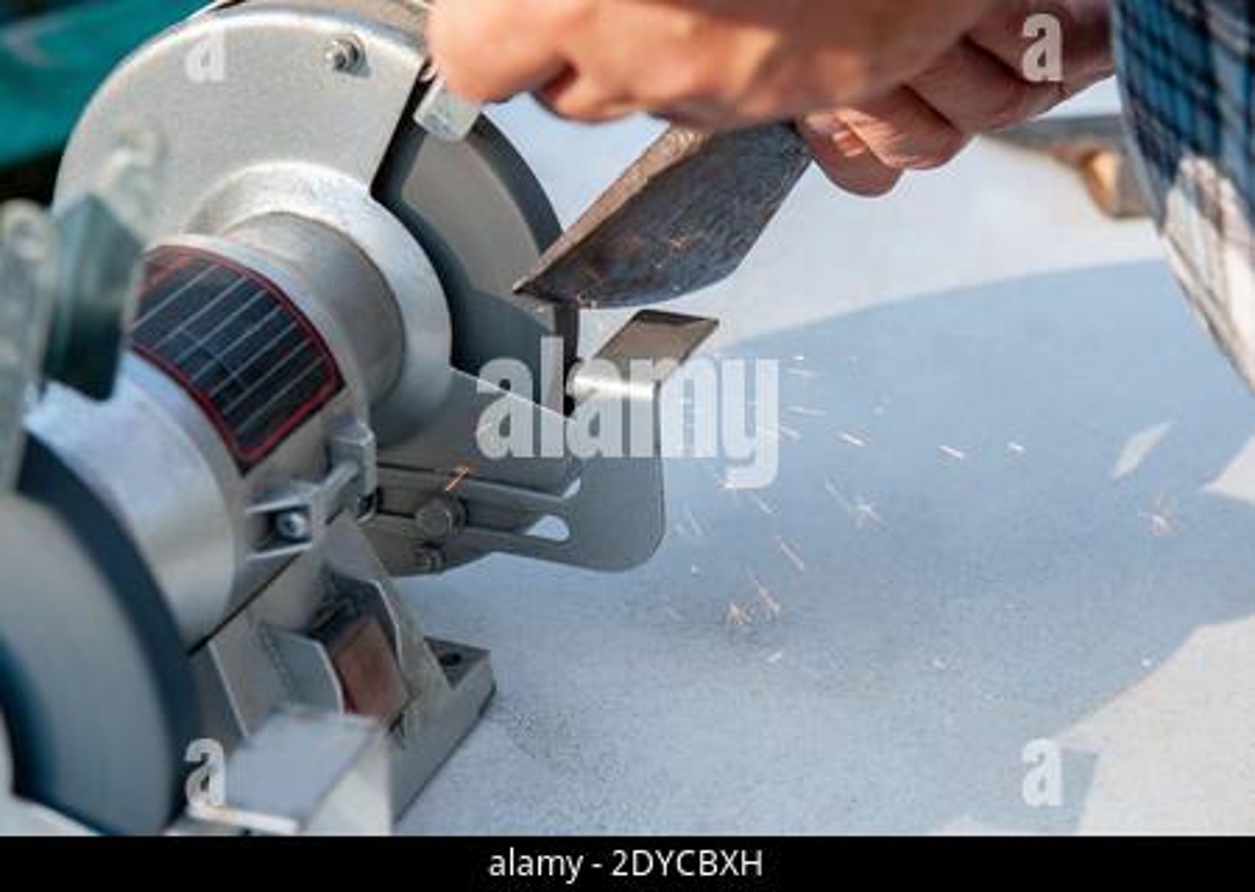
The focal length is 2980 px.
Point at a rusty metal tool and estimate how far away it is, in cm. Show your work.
Pixel: (673, 218)
Opposite edges: (534, 296), (804, 143)
Size in pixels = sqrt((804 - 534)^2 + (296 - 143)^2) = 310 px
Actual size: about 9.5 cm
Depth = focal length * actual size / size in pixels = 2980 * 9.5 / 310 = 91.3 cm
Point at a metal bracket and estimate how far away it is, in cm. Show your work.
Pixel: (595, 480)
Opposite edges: (394, 570), (715, 327)
Size in pixels = sqrt((715 - 394)^2 + (570 - 327)^2) = 403 px
Actual size: about 12.6 cm
Depth = focal length * actual size / size in pixels = 2980 * 12.6 / 403 = 93.2 cm
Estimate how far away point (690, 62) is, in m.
0.736
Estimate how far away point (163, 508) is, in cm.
79.6
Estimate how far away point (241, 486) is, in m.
0.829
